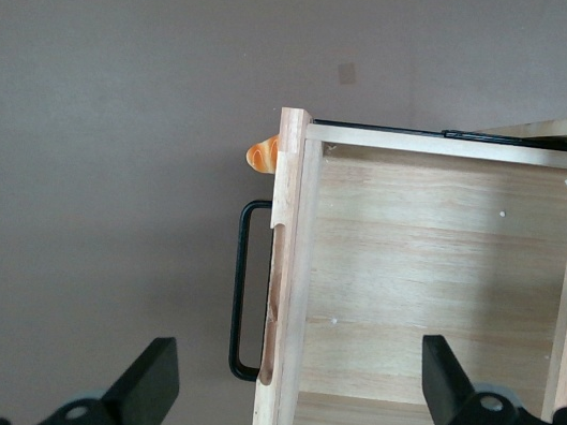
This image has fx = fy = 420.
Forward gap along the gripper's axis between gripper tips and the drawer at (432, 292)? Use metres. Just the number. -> 0.246
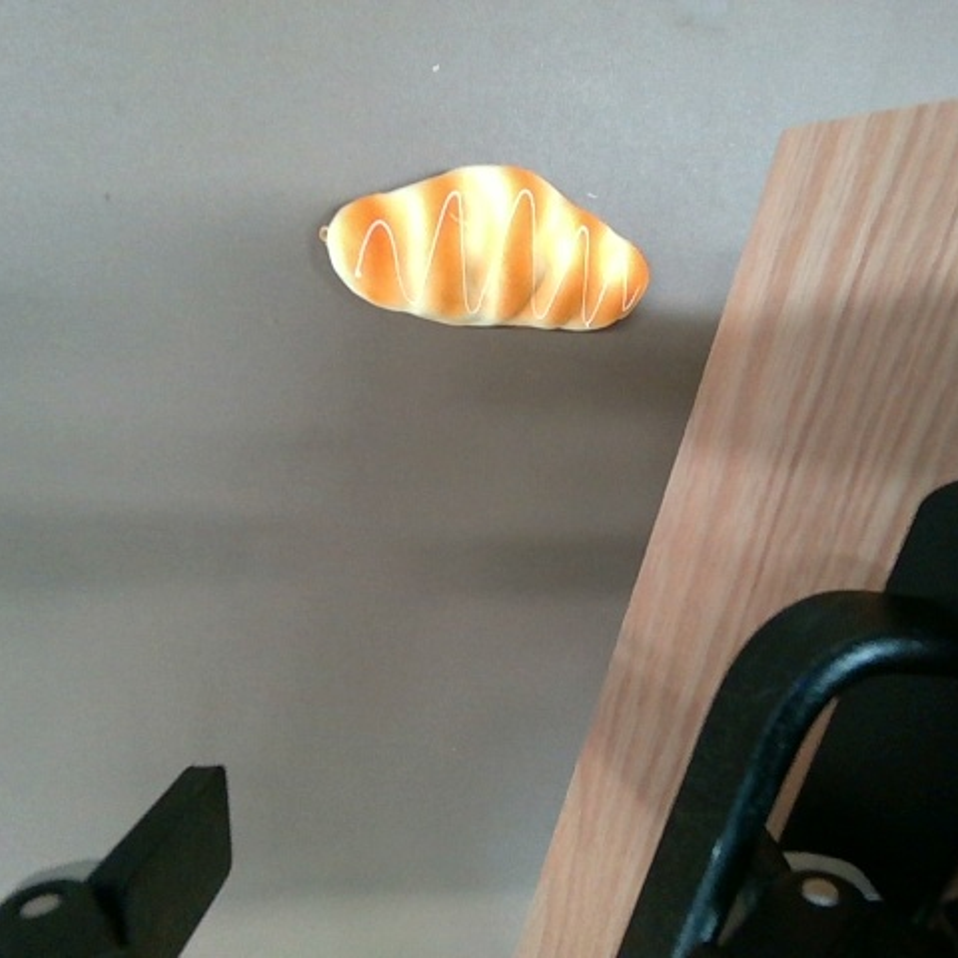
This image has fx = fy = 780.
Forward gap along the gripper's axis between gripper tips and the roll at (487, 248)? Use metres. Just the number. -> 0.156
